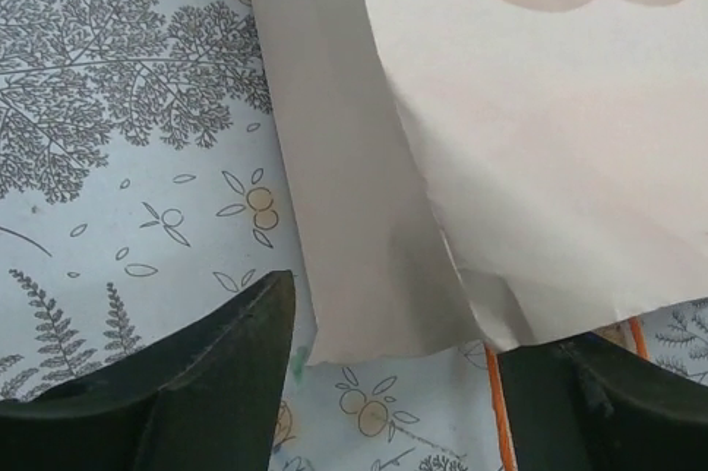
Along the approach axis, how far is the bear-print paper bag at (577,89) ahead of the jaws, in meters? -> Approx. 0.013 meters.
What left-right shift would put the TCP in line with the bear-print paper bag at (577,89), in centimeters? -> 3.8 centimeters right, more or less.
